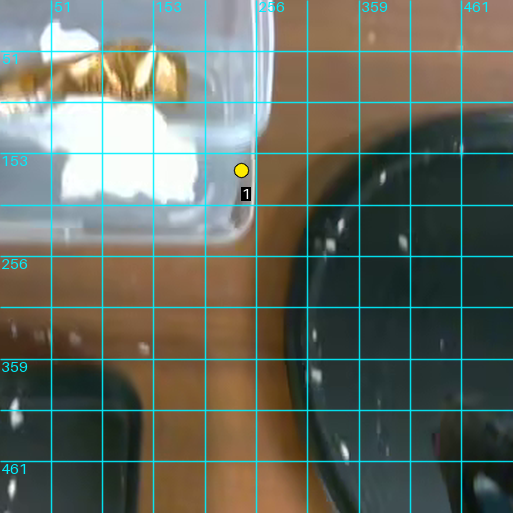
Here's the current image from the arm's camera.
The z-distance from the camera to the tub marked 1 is 31.0 centimetres.
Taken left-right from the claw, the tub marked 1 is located 1.9 centimetres right.
